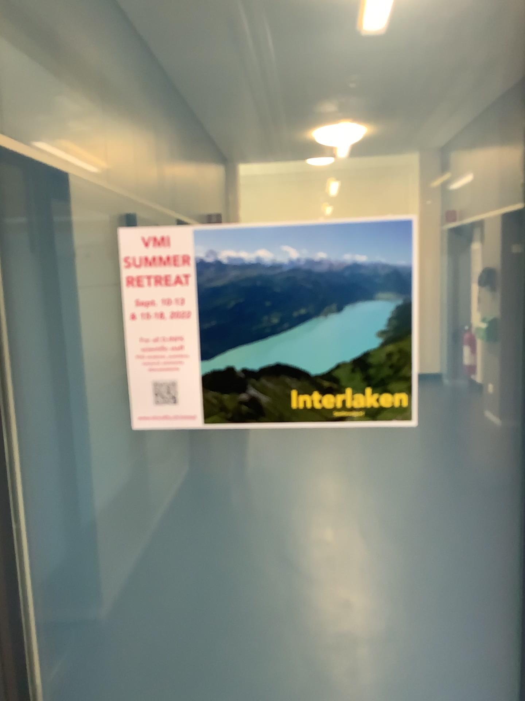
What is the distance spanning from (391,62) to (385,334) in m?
4.16

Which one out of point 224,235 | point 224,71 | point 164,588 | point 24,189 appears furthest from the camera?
point 224,71

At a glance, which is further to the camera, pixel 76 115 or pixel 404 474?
pixel 404 474

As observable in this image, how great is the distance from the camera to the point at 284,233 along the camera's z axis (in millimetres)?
816

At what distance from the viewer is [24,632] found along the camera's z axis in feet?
3.02

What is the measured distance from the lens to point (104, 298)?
3.02 meters

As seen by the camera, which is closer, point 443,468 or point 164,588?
point 164,588

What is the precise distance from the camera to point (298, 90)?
4875 mm

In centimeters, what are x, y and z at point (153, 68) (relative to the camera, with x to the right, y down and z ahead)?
(-75, -190, 401)

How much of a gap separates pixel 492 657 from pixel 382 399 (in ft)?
7.07

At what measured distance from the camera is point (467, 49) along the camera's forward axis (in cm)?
405

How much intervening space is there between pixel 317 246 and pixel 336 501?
3476 mm

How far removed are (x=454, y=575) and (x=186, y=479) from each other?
2.17m

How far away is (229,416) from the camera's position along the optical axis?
0.85m

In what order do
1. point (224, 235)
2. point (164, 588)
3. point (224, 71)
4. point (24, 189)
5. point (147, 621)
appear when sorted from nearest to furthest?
point (224, 235) → point (24, 189) → point (147, 621) → point (164, 588) → point (224, 71)

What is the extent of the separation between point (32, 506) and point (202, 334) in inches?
90.2

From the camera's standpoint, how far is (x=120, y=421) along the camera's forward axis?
10.0 feet

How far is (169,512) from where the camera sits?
155 inches

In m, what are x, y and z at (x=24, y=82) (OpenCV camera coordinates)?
(-0.86, -0.95, 2.10)

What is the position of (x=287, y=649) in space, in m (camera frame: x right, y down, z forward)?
(0.11, 1.32, 2.50)

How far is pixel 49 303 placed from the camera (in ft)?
8.50

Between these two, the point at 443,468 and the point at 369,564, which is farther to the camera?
the point at 443,468

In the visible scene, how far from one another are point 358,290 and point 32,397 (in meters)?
2.27
